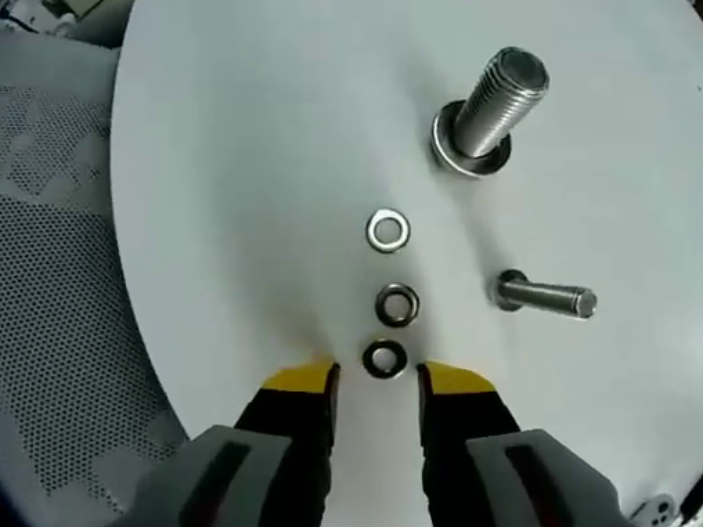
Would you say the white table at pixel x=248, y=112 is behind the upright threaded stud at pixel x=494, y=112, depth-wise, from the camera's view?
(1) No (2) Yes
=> (2)
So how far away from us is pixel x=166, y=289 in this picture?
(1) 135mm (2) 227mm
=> (1)
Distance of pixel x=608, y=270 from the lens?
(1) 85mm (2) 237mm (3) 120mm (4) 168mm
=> (3)
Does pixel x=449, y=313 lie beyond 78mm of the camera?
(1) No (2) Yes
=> (2)
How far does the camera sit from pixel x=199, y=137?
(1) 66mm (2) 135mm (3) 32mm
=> (2)
